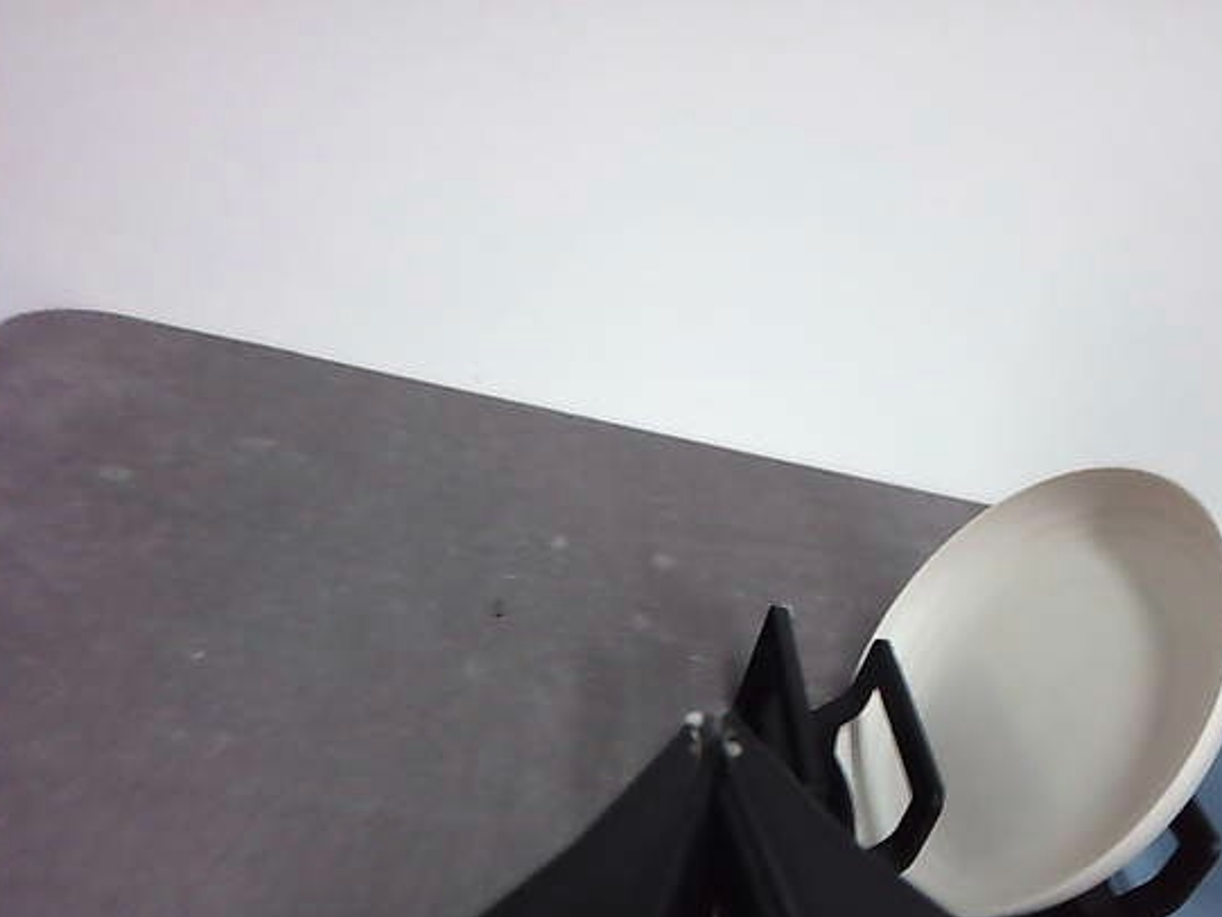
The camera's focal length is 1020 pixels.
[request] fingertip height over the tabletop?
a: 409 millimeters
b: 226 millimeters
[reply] b
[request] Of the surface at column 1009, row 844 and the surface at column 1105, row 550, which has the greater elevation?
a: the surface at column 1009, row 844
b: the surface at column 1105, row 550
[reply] b
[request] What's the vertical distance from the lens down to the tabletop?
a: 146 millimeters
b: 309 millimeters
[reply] b
